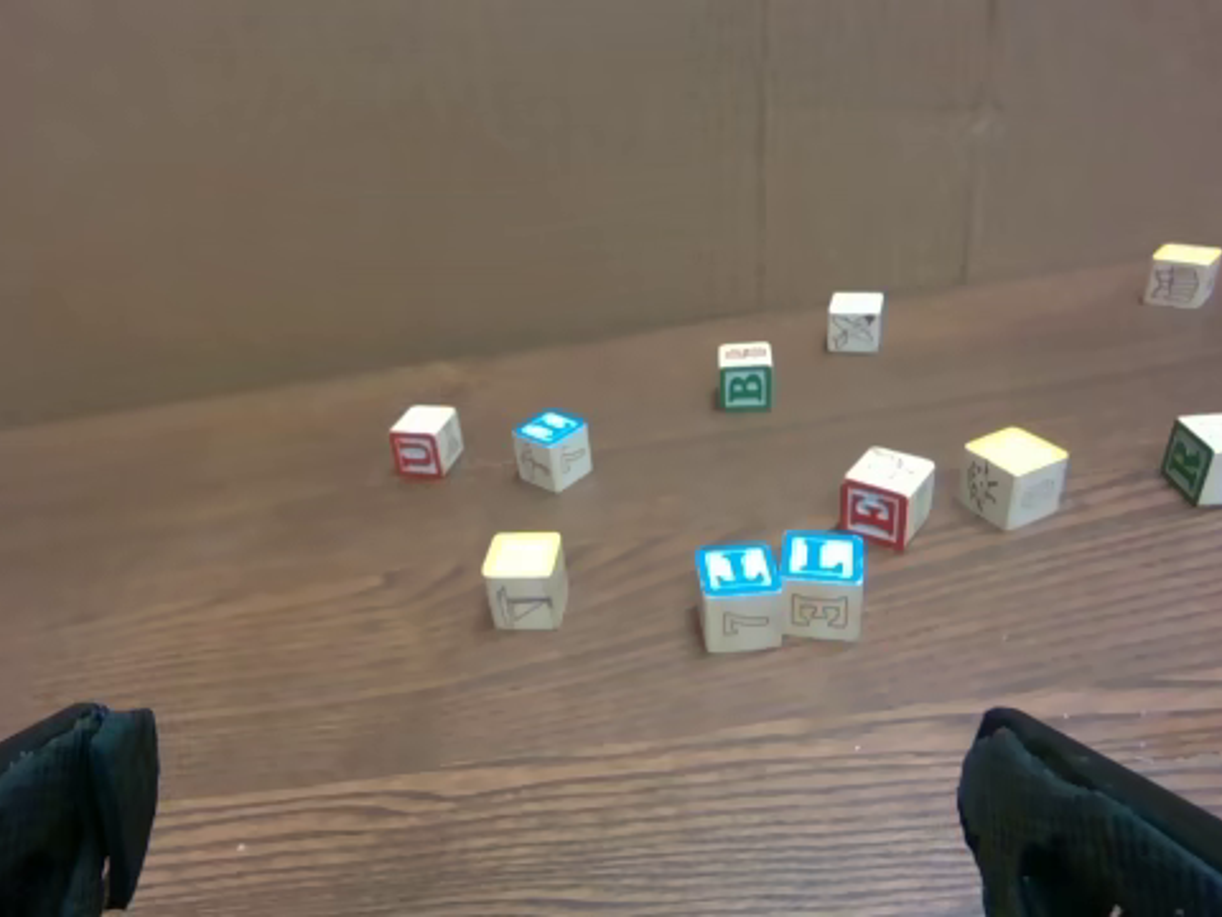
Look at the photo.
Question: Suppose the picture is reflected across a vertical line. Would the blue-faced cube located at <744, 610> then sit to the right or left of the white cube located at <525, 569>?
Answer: left

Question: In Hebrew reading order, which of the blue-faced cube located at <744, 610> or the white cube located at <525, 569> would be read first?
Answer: the blue-faced cube

